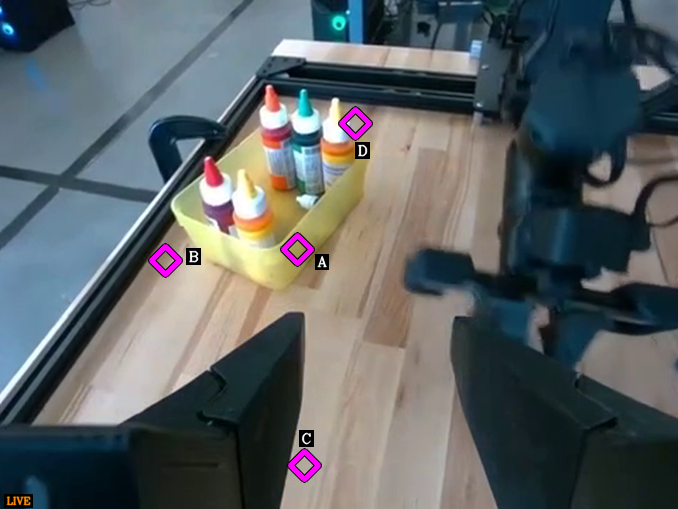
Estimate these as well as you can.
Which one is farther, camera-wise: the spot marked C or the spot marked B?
the spot marked B
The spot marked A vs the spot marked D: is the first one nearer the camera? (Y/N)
Y
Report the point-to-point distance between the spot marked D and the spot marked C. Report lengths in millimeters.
451 mm
